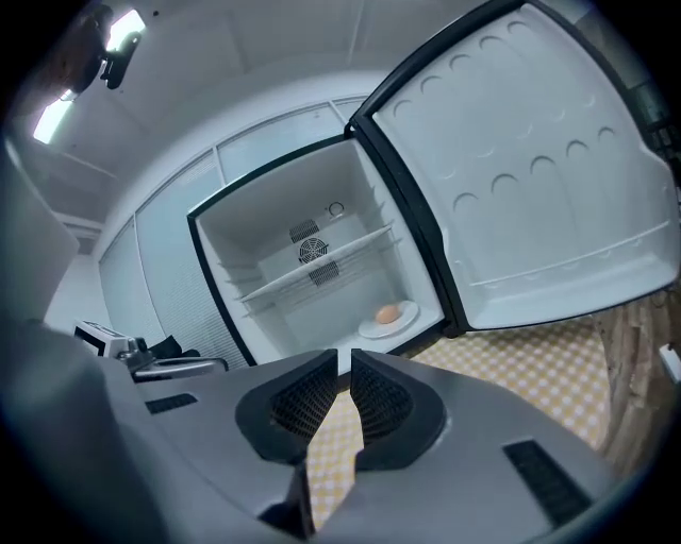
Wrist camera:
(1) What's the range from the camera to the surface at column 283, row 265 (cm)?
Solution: The depth is 48.3 cm.
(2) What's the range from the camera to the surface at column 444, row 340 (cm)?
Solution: The depth is 28.9 cm.
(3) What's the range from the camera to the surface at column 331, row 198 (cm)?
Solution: The depth is 46.6 cm.
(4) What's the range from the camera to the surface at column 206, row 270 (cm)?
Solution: The depth is 26.7 cm.
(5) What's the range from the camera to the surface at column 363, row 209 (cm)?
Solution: The depth is 42.1 cm.
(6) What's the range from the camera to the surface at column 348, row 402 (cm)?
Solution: The depth is 25.7 cm.
